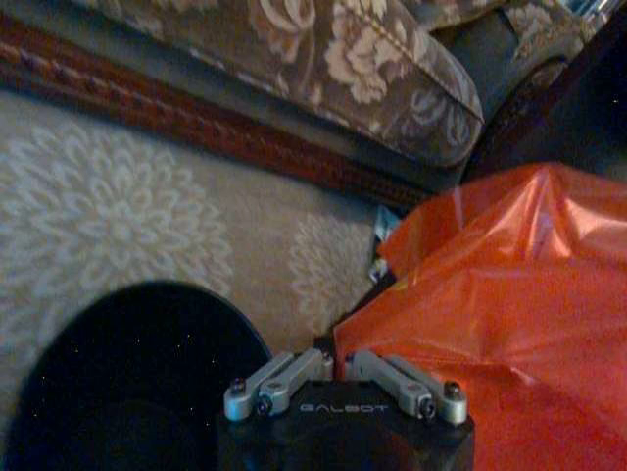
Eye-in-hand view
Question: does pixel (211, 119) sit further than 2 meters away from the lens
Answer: nope

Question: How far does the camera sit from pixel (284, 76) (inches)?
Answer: 23.7

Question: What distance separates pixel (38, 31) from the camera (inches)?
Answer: 20.2

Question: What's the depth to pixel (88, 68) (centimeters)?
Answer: 56.1

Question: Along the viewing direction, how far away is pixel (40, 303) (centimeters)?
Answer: 47.9

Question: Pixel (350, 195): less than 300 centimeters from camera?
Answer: yep

